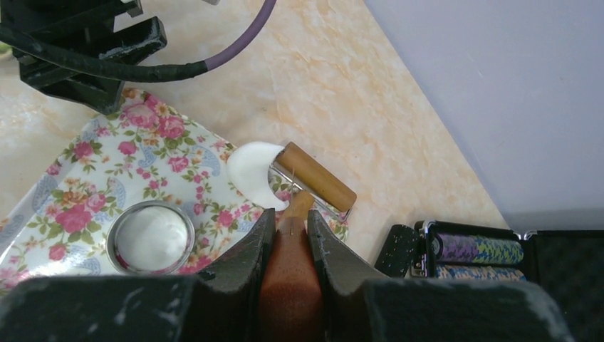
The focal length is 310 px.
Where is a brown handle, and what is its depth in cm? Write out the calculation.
Location: (294, 159)
Endpoints: (309, 187), (325, 168)
Span in the image = sqrt((325 - 309)^2 + (187 - 168)^2) = 25 px
Actual span ≈ 3.0 cm
Distance from the camera = focal length * actual span / span in the image = 310 * 3.0 / 25 = 37.2 cm
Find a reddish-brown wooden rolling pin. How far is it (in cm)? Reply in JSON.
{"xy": [290, 303], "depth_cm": 7.3}
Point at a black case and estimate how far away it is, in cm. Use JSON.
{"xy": [560, 265], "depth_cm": 44.4}
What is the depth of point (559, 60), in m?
0.37
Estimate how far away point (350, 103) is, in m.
0.44
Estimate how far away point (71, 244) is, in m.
0.27
